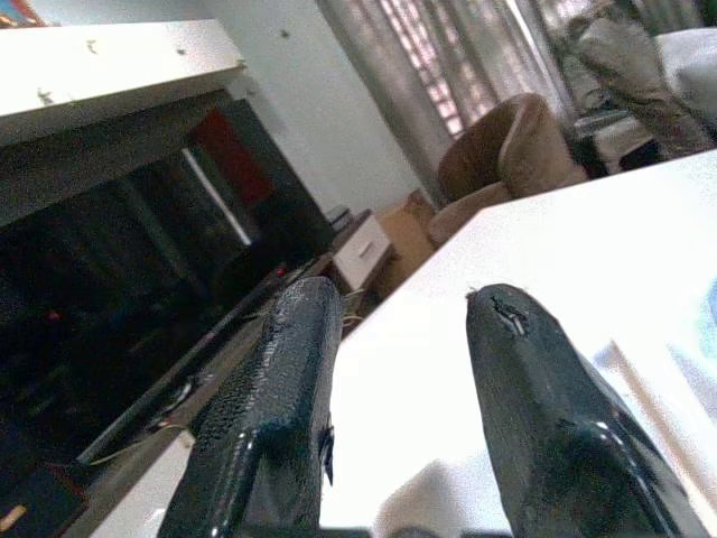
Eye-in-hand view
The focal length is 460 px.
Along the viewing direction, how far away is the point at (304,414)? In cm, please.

6.1 centimeters

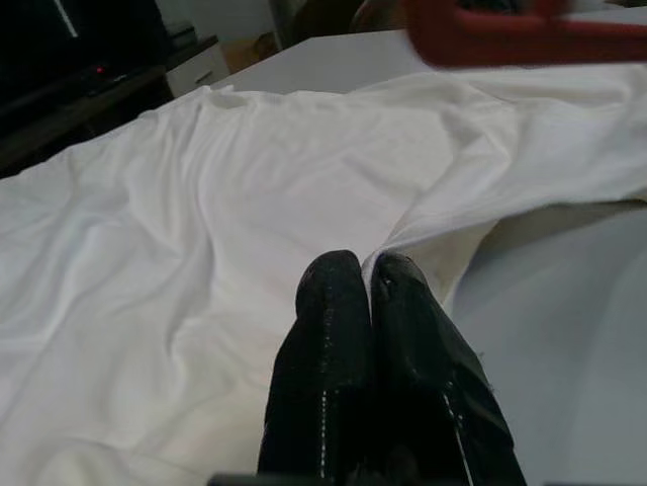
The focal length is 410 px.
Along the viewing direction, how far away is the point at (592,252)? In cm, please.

18.4 centimeters

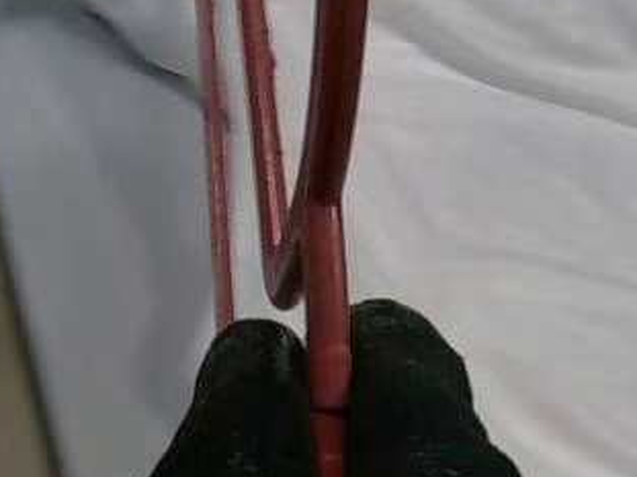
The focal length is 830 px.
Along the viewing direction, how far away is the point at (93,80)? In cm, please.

31.1 centimeters

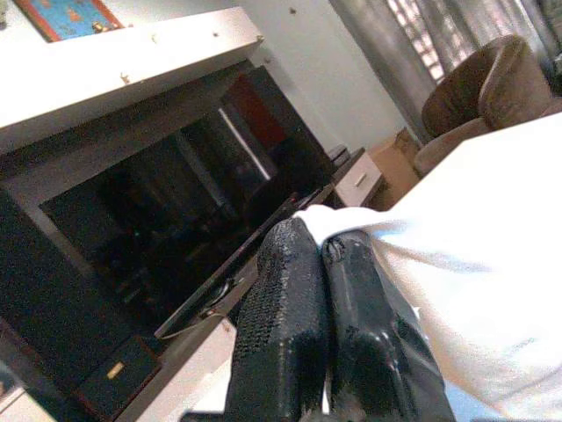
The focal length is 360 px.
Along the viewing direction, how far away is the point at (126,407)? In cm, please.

103.1 centimeters

